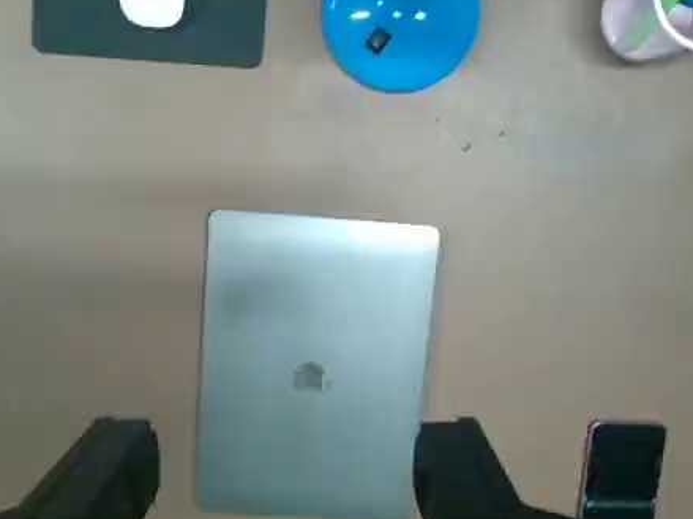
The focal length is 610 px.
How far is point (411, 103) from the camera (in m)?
0.550
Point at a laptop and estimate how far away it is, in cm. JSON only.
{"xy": [316, 305], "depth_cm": 57.6}
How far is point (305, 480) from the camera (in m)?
0.603
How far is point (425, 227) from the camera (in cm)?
56.5
